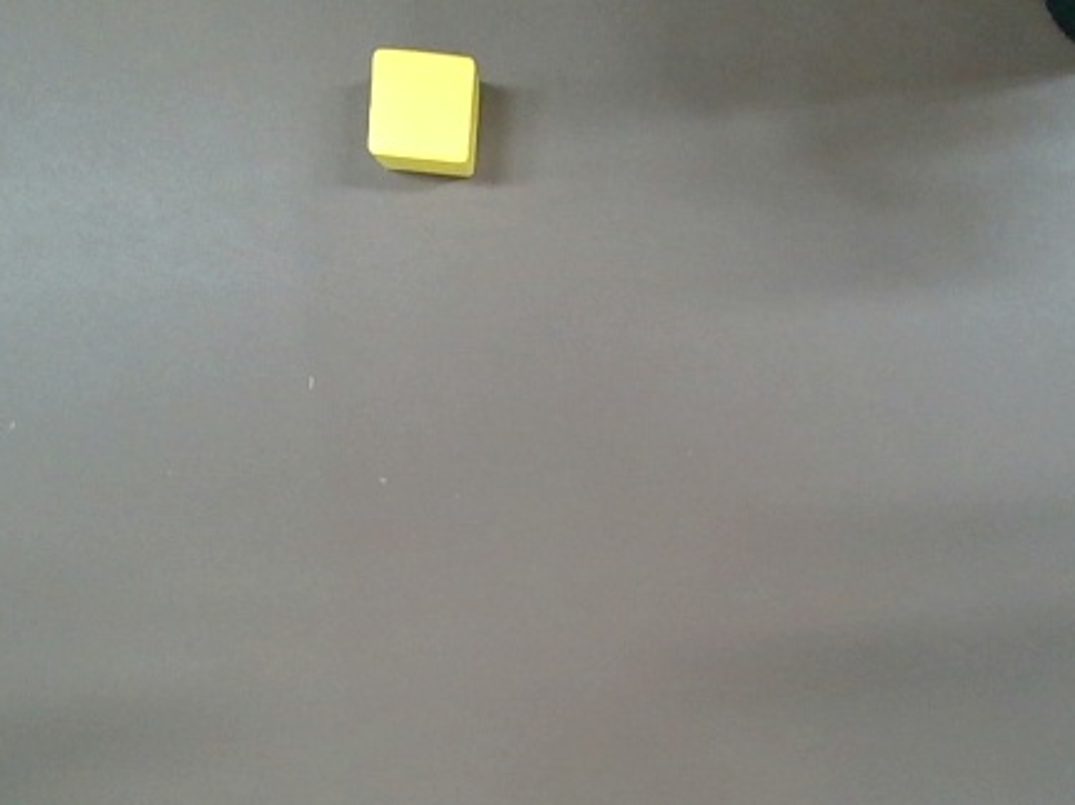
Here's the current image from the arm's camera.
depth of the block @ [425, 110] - 18.6 in
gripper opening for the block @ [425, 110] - 2.2 in
